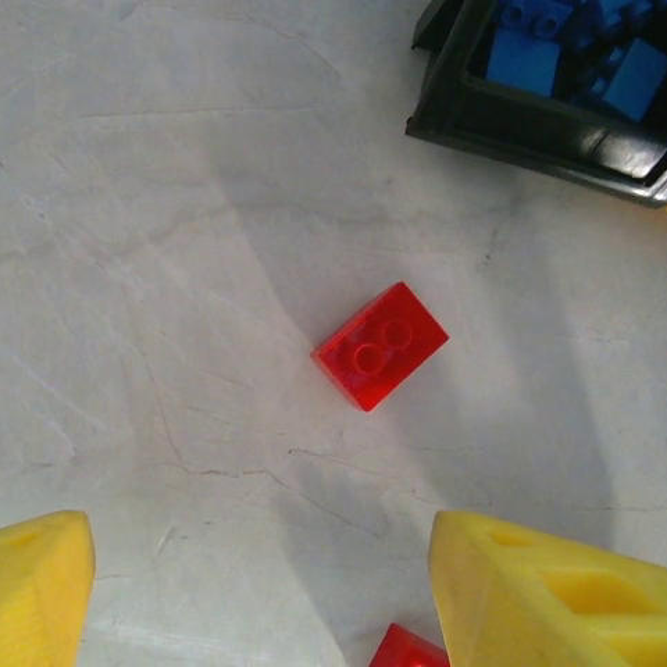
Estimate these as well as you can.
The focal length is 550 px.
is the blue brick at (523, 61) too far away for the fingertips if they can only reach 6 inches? yes
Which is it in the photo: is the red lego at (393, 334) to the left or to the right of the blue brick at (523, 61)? left
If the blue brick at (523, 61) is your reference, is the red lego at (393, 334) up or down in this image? down
